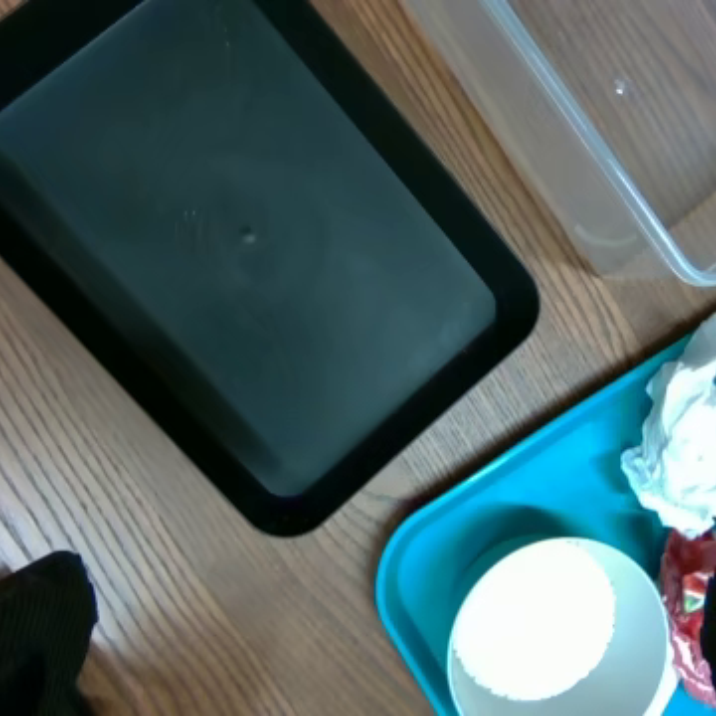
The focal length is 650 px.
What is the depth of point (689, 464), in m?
0.333
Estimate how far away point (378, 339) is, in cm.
35.7
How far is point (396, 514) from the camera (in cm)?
36.3
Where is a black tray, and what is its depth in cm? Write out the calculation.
Position in the image: (241, 281)
Edge pixels: (79, 339), (368, 77)
Size in the image = sqrt((368 - 79)**2 + (339 - 77)**2) = 390 px
Physical size ~ 20.6 cm
Depth = focal length * physical size / size in the image = 650 * 20.6 / 390 = 34.3 cm
